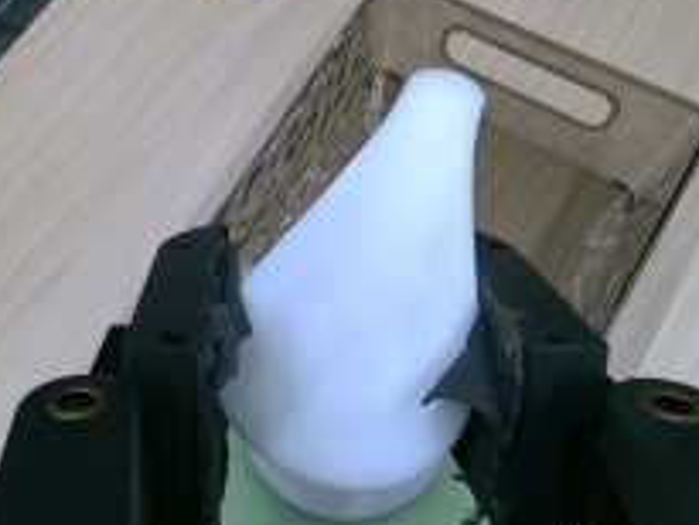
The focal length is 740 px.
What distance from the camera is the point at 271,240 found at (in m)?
0.382

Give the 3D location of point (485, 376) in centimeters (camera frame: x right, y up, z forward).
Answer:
(1.6, -1.4, 9.2)

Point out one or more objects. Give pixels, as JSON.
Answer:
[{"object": "slot handle", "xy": [530, 80]}]

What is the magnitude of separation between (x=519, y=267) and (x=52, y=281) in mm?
316

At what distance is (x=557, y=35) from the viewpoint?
0.420 m

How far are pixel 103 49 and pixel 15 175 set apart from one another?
0.091m

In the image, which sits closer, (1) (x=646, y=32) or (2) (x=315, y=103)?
(2) (x=315, y=103)

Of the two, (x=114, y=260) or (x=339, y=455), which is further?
(x=114, y=260)

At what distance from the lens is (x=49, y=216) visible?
38.0 cm

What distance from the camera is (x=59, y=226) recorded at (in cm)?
37.8

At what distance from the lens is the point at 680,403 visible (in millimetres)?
78

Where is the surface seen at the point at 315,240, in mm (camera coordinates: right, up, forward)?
(-5, 3, 101)

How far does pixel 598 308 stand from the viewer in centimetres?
31.9

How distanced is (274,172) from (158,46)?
0.137 metres

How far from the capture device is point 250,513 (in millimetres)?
134

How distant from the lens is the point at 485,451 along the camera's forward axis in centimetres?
9.2

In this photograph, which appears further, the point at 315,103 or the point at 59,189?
the point at 59,189

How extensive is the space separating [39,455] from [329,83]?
0.298 metres
